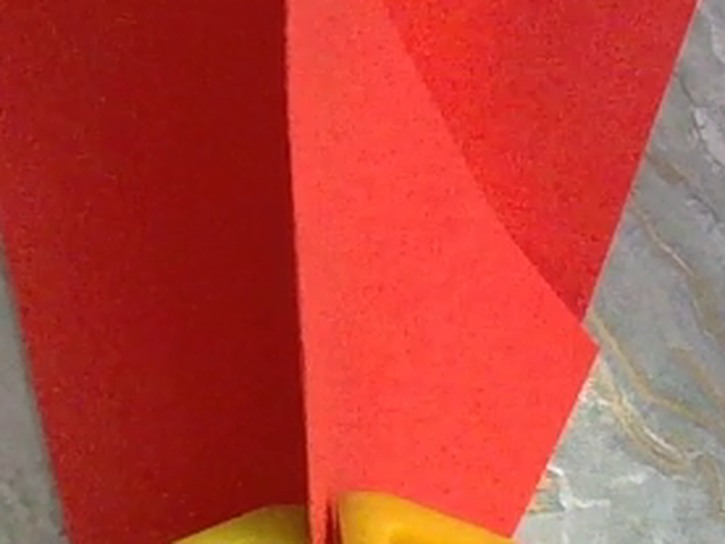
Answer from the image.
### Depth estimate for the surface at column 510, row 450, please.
128 millimeters

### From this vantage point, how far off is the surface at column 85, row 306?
111 millimeters

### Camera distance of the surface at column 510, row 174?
131 millimeters

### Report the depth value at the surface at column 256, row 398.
111 millimeters

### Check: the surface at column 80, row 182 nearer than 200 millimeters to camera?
yep

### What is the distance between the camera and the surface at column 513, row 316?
129 millimeters

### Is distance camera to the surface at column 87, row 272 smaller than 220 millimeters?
yep

